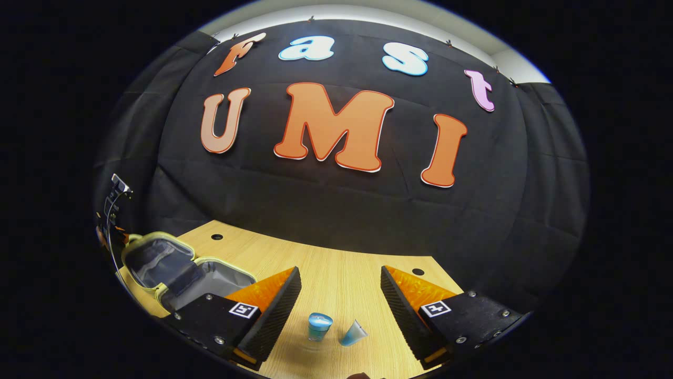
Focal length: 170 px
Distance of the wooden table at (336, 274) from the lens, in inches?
19.7 inches.
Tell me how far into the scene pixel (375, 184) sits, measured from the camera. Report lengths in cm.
53.9 centimeters.
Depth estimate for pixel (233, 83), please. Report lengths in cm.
44.8 centimeters.
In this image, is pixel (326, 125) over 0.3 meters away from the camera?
Yes.
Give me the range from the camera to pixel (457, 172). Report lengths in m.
0.516 meters.
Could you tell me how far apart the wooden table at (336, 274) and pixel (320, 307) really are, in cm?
16.4 centimeters.
